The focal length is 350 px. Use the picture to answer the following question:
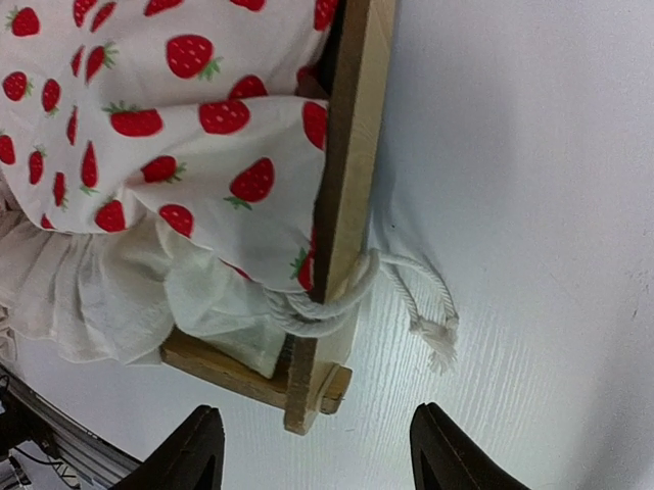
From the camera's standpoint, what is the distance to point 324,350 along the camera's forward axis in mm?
144

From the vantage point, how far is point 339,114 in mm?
119

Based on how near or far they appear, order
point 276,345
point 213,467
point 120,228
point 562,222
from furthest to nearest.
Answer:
point 562,222 > point 276,345 > point 120,228 > point 213,467

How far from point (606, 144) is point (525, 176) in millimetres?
69

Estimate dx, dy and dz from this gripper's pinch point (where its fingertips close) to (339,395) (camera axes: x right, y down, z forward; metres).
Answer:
(0.011, 0.021, 0.068)

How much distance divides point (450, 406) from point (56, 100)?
0.308 m

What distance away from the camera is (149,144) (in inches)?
4.01

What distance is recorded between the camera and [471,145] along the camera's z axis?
0.678 ft

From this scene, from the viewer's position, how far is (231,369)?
164 millimetres

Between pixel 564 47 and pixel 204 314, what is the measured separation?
0.276m

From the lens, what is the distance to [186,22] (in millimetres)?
101

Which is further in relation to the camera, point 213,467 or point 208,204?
point 208,204

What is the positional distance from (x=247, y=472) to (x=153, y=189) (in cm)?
29.9

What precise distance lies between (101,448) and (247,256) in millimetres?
468

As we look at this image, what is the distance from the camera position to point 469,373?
0.222 meters

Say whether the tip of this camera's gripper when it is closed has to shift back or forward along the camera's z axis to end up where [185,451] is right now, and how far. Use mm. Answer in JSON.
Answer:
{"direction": "back", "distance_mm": 22}

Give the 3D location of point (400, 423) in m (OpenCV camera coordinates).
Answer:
(0.061, 0.136, 0.241)

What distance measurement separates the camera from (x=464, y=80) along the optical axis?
20.2 centimetres

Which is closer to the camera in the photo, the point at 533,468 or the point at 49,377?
the point at 533,468

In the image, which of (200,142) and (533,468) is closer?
(200,142)

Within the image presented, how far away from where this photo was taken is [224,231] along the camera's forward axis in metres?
0.109

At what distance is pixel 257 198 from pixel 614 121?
0.792ft

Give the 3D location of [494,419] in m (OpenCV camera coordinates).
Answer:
(0.130, 0.130, 0.219)

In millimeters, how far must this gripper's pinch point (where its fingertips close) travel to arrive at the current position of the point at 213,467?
35

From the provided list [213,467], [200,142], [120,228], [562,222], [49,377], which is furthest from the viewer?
[49,377]

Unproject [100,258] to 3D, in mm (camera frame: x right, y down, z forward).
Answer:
(-103, 6, 144)

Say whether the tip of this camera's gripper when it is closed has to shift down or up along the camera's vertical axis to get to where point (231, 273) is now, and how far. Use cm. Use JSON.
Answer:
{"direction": "up", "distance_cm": 4.2}
